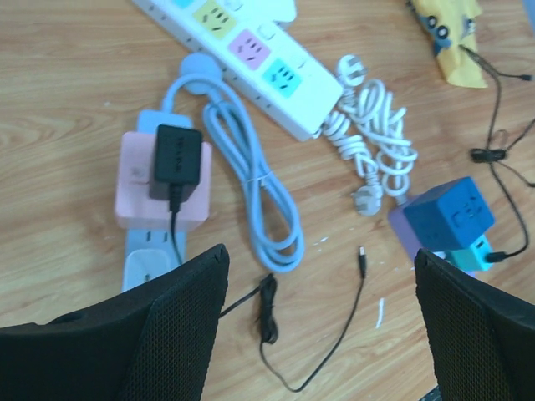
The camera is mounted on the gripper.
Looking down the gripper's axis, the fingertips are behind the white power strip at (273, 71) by twenty-six centimetres.
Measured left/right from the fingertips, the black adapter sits eight centimetres left.
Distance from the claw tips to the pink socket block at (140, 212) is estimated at fifteen centimetres.
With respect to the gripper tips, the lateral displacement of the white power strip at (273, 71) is five centimetres left.
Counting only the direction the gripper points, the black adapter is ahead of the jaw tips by six centimetres.
